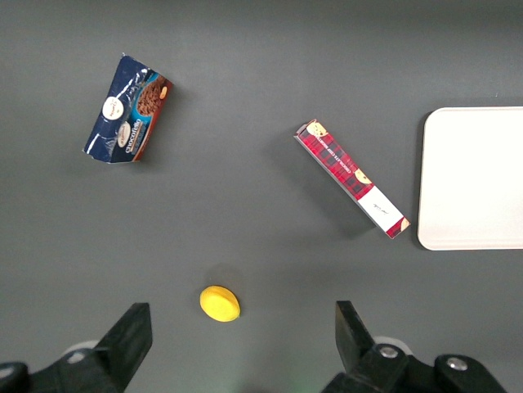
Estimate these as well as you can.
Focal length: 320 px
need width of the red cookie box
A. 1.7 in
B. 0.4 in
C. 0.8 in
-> A.
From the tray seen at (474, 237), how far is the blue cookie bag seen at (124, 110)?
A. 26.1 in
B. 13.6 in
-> A.
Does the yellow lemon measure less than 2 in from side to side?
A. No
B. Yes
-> A.
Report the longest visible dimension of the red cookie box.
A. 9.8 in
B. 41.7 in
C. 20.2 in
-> A.
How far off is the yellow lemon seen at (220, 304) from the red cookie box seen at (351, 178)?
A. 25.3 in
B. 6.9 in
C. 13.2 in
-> C.
